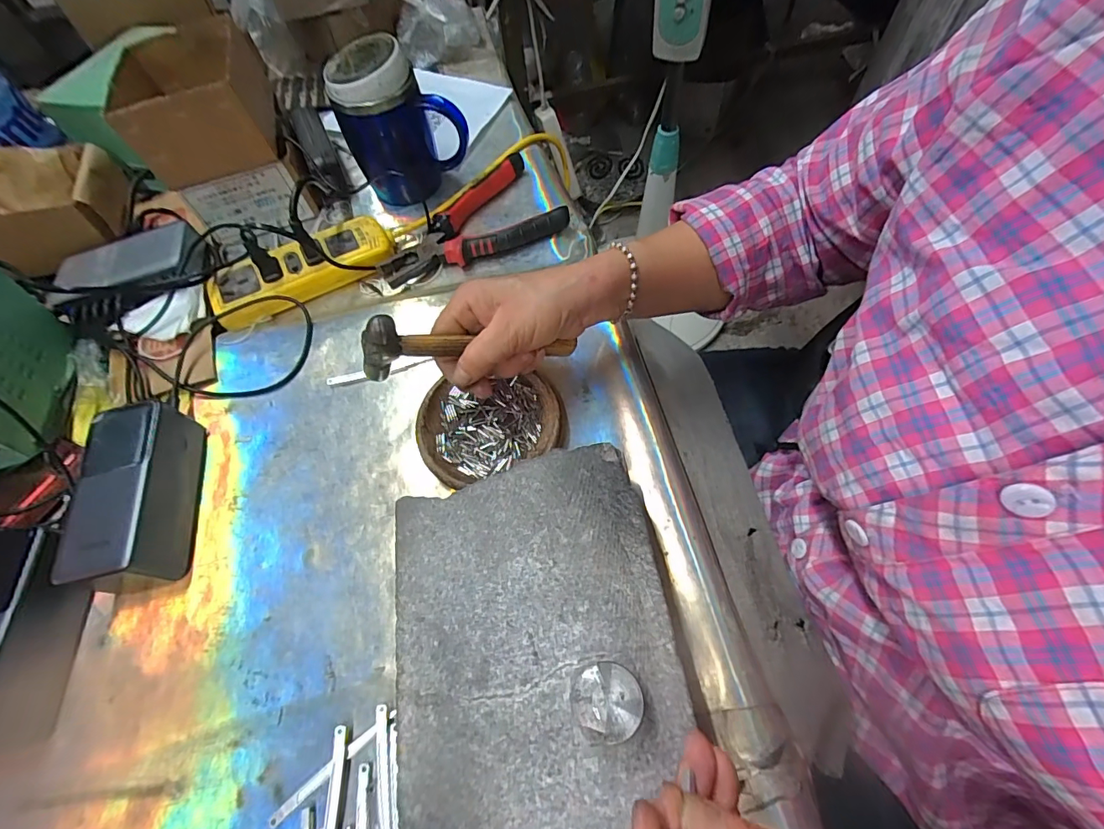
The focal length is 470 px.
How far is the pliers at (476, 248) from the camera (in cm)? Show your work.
Opposite edges: (364, 287), (522, 162)
Physical span parallel to the image plane: about 21.4 cm
Span in pixels = sqrt((522 - 364)^2 + (287 - 162)^2) = 201 px
Distance from the camera = focal length * physical span / span in pixels = 470 * 21.4 / 201 = 50.0 cm
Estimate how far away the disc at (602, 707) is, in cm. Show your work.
Opposite edges: (606, 660), (606, 744)
Physical span parallel to the image plane: about 4.3 cm
Span in pixels = 744 - 660 = 84 px
Distance from the camera = focal length * physical span / span in pixels = 470 * 4.3 / 84 = 24.1 cm
